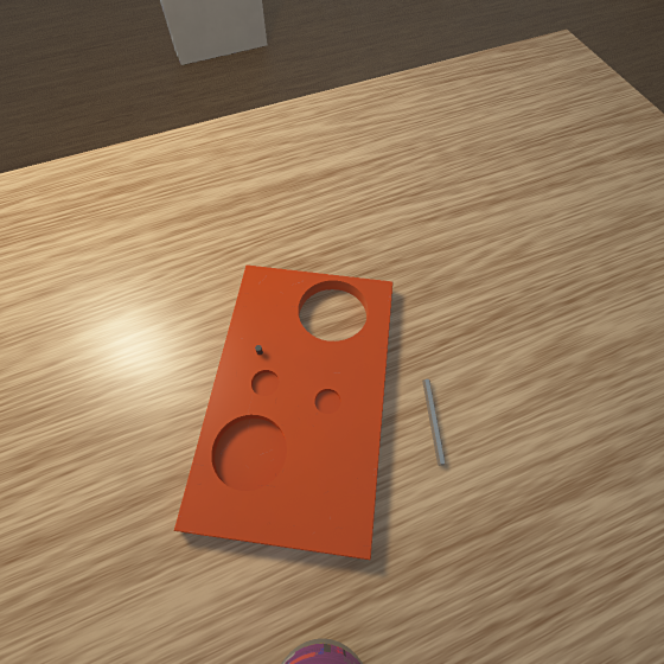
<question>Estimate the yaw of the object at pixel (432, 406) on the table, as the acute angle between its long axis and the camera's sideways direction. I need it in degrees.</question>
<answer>86 degrees.</answer>
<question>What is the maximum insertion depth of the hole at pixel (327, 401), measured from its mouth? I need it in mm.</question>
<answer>4 mm.</answer>
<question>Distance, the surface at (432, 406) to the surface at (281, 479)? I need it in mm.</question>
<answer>107 mm.</answer>
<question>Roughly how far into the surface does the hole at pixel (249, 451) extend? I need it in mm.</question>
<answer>9 mm.</answer>
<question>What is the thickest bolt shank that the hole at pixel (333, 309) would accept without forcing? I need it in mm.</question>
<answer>50 mm.</answer>
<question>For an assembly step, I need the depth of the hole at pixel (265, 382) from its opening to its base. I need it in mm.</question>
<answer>5 mm.</answer>
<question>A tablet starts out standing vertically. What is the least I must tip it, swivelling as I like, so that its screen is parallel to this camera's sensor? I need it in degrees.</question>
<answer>63 degrees.</answer>
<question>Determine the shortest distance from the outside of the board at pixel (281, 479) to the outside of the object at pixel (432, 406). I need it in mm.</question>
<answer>26 mm.</answer>
